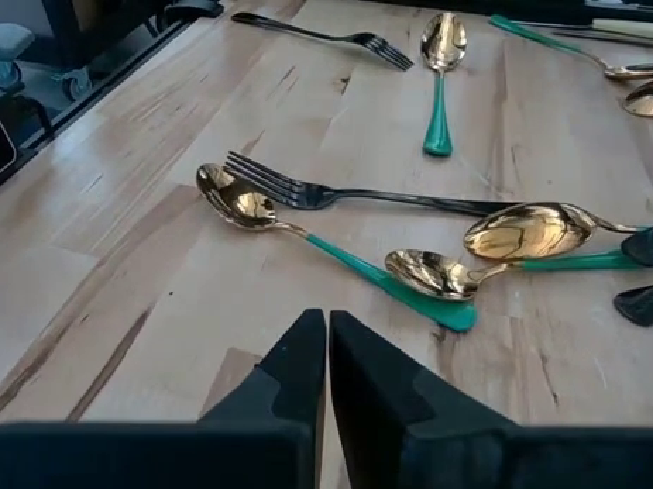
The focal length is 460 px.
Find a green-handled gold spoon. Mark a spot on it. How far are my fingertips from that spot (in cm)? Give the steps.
Where the fingertips would meet: at (331, 330), depth ≈ 10.9 cm
Green-handled gold spoon: at (246, 209), depth ≈ 26.3 cm
Forward = object depth − fingertip depth = 26.3 − 10.9 = 15.4 cm
Right of the fingertips ≈ -3.4 cm
Down from the fingertips ≈ -4.3 cm
Total distance = √(forward² + right² + down²) = √(15.4² + (-3.4)² + (-4.3)²) = 16.3 cm
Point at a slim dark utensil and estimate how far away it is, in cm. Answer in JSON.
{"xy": [367, 40], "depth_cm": 43.3}
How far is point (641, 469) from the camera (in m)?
0.04
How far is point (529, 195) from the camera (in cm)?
29.2
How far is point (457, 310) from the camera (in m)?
0.22
